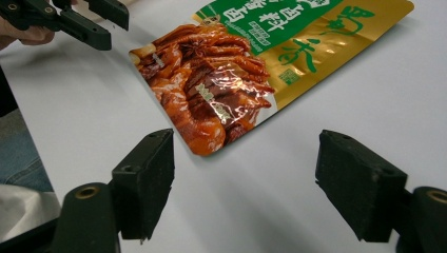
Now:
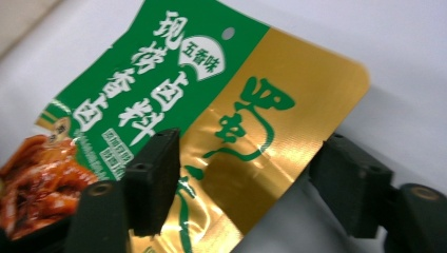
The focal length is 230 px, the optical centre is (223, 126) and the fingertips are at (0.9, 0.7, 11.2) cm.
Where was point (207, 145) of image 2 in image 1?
[321, 30]
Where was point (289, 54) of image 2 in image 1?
out of view
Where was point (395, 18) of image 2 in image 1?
out of view
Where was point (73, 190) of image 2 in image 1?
[230, 44]
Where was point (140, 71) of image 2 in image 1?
[270, 1]
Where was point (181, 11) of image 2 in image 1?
out of view
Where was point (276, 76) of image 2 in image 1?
[363, 5]
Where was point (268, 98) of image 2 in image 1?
[358, 13]
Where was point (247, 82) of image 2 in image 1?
[344, 8]
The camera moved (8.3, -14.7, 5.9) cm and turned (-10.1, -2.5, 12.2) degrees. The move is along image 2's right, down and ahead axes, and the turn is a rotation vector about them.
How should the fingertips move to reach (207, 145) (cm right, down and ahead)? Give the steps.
Same point in image 1: (321, 30)
Lens distortion: small
With the camera's turn undone = (321, 30) rotated by (10.1, 2.5, -12.2) degrees = (314, -47)
Shift in y = -47 - 145 = -192 px
Pixels from centre = -47 - 126 = -173 px
Depth = (focal length · move down - pixels from centre · move ahead) / shift = (230 · (-14.7) - (-173) · 5.9) / (-192) = (-3381 - (-1020.7)) / (-192) = -2360.3 / (-192) = 12.3 cm
Right of the camera = (x - centre x) · depth / focal length = (207 - 223) · 12.3 / 230 = -0.9 cm
Down from the camera = (y - centre y) · depth / focal length = (145 - 126) · 12.3 / 230 = 1.0 cm
From the fingertips = (right, down, depth) - fingertips = (-0.9, 1.0, 12.3) - (0.9, 0.7, 11.2) = (-1.8, 0.3, 1.1) cm
Would closing now pinch that exact spot? maybe
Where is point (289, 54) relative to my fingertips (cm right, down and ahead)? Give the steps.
Same point in image 1: out of view, so can't triangulate
Estimated depth ≈ 11.9 cm
Right of the camera = (x - centre x) · depth / focal length = (289 - 223) · 11.9 / 230 = 3.4 cm
Down from the camera = (y - centre y) · depth / focal length = (54 - 126) · 11.9 / 230 = -3.7 cm
From the fingertips = (right, down, depth) - fingertips = (3.4, -3.7, 11.9) - (0.9, 0.7, 11.2) = (2.5, -4.4, 0.7) cm
Would closing now pinch that exact spot? no
